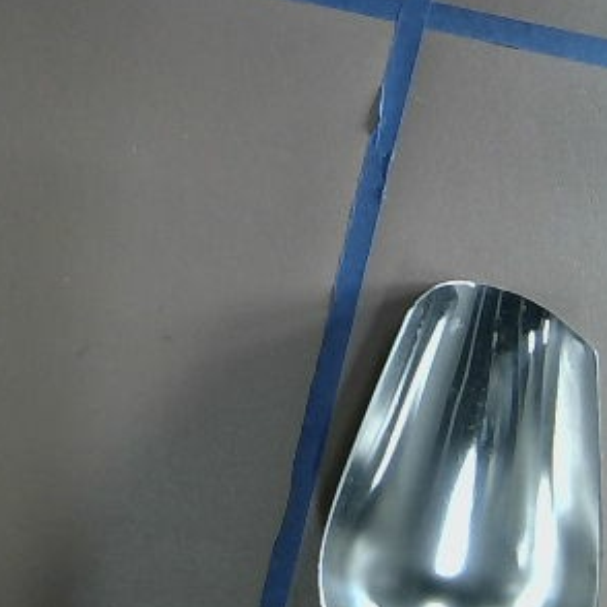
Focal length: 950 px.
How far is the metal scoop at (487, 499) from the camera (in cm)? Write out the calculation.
Real span ≈ 9.6 cm
Edge pixels: (335, 499), (599, 499)
Apparent span = 599 - 335 = 264 px
Depth = focal length × real span / apparent span = 950 × 9.6 / 264 = 34.5 cm
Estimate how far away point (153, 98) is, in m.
0.356
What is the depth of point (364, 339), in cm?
36.3
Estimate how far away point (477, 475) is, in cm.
34.5
